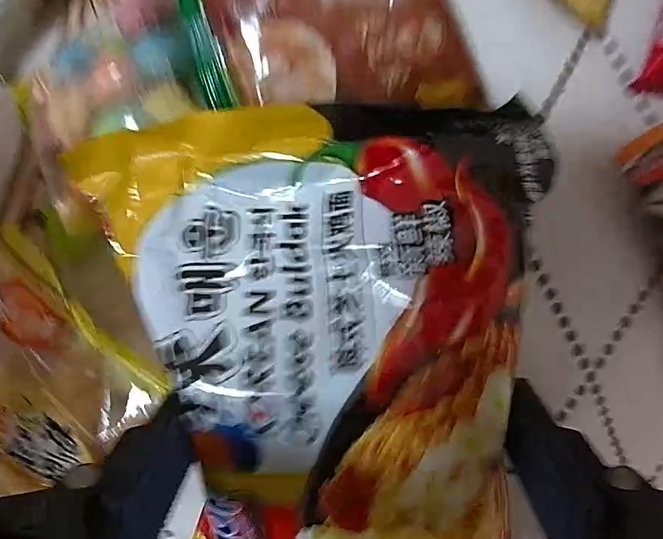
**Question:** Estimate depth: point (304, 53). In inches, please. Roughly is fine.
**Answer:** 4 inches, roughly.

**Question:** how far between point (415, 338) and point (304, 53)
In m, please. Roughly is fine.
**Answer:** They're about 0.08 metres apart.

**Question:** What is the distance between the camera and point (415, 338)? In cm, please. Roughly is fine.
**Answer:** It's about 8 centimetres away.

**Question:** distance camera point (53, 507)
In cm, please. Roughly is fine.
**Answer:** Close to 6 centimetres.

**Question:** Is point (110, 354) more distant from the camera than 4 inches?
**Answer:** yes

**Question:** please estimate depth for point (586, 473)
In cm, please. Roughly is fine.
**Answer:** Its depth is about 7 centimetres.

